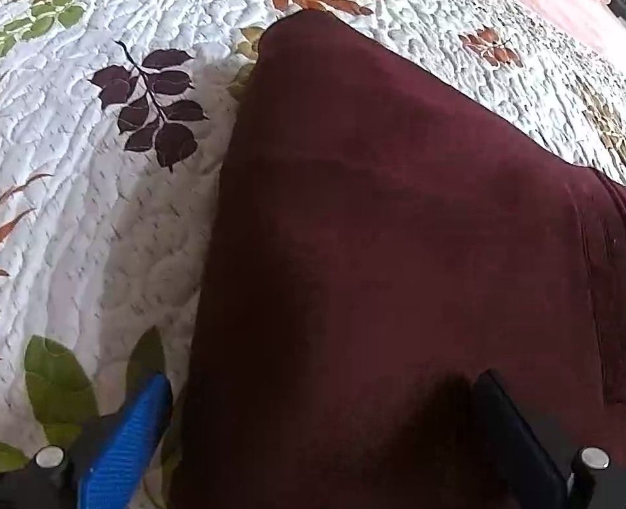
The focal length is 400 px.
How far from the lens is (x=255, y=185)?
0.426 ft

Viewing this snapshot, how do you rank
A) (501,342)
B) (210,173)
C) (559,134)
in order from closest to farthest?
1. (501,342)
2. (210,173)
3. (559,134)

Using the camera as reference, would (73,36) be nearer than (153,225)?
No

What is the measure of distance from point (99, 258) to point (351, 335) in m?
0.11

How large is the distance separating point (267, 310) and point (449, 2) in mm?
407

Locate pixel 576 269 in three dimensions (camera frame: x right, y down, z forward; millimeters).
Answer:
(118, 6, 153)

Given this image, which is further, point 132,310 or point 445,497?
point 132,310

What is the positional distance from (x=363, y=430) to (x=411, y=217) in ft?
0.25

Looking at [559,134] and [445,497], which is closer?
[445,497]

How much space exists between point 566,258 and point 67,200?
226 mm

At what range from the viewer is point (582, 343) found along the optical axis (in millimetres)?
139

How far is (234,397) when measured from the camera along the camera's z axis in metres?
0.11

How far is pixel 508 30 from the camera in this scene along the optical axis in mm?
364

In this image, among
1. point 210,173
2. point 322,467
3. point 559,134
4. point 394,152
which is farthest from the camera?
point 559,134

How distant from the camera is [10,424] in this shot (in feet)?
0.36

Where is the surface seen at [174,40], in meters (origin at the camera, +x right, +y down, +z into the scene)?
(-0.087, -0.133, 0.214)

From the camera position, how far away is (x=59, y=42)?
0.630ft

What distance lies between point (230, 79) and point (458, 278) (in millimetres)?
164

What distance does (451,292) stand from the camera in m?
0.13

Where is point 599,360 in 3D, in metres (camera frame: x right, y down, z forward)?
(0.124, 0.045, 0.137)

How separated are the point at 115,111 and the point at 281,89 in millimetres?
95

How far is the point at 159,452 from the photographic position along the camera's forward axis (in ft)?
0.40

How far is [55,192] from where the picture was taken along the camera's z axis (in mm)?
155
